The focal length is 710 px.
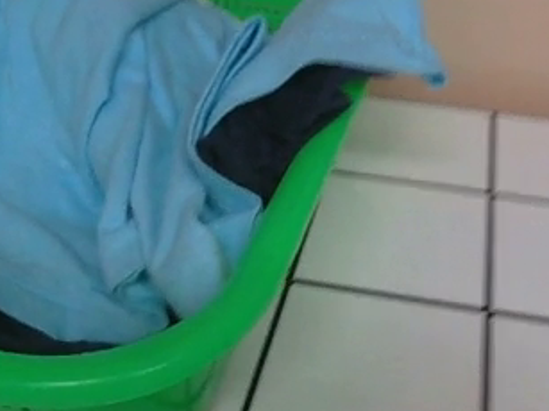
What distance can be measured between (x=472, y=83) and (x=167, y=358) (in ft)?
1.202

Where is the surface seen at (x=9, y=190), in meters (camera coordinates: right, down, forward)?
(-0.111, -0.006, 0.309)

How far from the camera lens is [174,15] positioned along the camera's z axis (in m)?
0.350

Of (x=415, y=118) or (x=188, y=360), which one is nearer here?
(x=188, y=360)

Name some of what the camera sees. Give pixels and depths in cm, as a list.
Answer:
- dark cloth (276,125): 26.9 cm

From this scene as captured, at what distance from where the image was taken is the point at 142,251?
0.254 meters

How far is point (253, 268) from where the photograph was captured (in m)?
0.220

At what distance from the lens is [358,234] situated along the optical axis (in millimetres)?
382

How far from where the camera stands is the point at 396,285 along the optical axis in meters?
0.350

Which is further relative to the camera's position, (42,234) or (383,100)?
(383,100)

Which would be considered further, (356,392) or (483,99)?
(483,99)

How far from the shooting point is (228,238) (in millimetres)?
256

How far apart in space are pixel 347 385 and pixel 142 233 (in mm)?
112

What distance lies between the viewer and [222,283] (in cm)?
23.8

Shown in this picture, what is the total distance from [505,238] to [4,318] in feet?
0.836

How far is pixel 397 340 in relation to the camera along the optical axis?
32.0 cm

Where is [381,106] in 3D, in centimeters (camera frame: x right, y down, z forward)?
(7.5, -6.8, 49.3)

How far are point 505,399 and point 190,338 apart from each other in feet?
0.531
